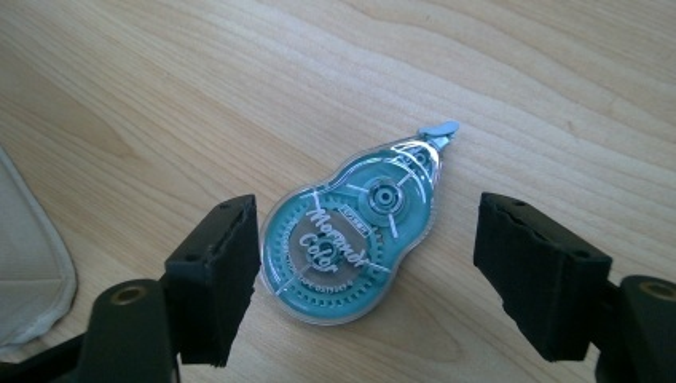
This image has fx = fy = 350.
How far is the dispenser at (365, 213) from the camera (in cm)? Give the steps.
Actual span: about 4.2 cm
Edge pixels: (341, 169), (396, 268)
Span in the image = sqrt((396 - 341)^2 + (268 - 169)^2) = 113 px
Depth = focal length * actual span / span in the image = 350 * 4.2 / 113 = 13.0 cm
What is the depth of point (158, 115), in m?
0.150
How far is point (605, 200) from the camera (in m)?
0.137
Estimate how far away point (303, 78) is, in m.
0.151
